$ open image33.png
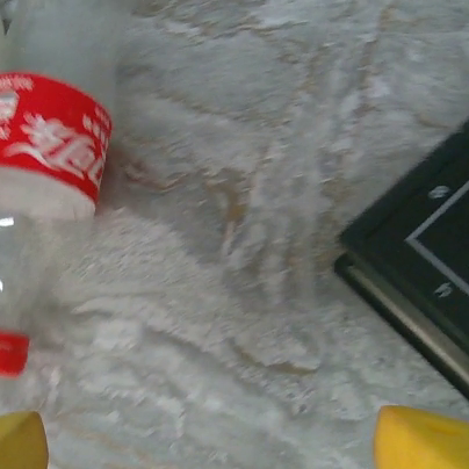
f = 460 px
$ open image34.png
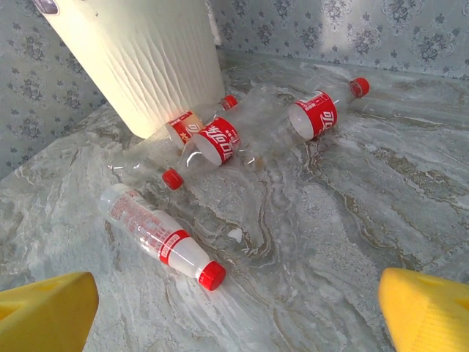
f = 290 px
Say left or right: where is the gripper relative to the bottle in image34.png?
Right

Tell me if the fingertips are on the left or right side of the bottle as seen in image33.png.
Right

